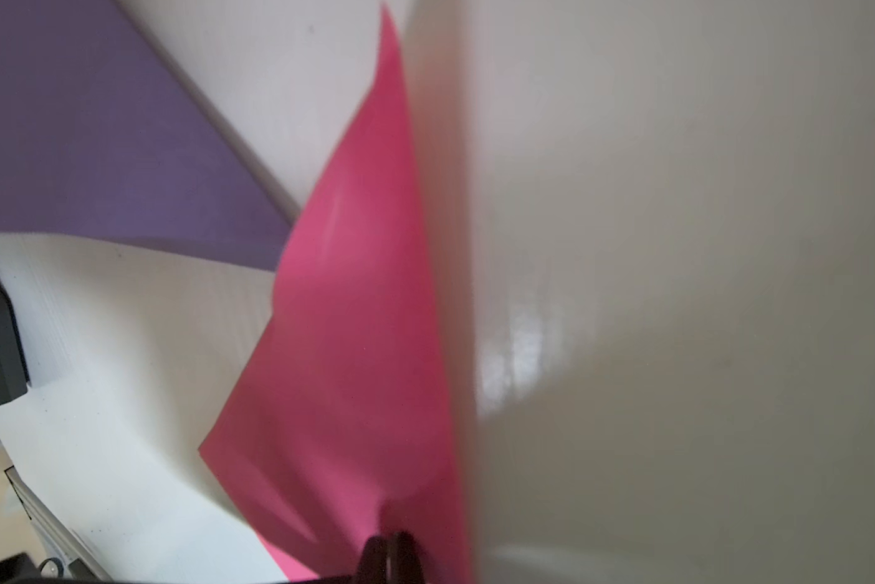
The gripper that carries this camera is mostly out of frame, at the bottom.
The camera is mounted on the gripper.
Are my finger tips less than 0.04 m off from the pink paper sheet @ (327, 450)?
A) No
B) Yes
B
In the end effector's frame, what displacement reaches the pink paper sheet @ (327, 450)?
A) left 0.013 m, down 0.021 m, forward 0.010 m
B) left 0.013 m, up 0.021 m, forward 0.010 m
B
